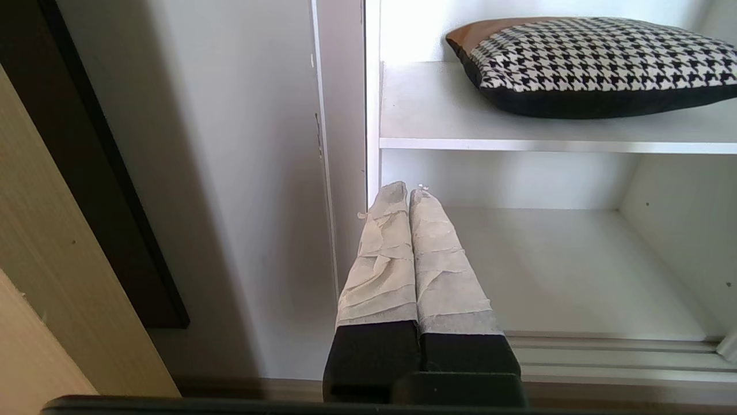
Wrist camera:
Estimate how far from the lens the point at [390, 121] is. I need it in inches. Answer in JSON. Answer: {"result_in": 22.9}
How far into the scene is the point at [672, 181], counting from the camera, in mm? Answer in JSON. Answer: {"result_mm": 897}
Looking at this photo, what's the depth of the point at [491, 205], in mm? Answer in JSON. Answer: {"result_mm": 1065}
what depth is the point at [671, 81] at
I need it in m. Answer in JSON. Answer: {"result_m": 0.515}
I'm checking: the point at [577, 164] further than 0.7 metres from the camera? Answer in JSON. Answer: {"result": true}
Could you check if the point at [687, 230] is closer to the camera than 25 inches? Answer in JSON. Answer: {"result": false}
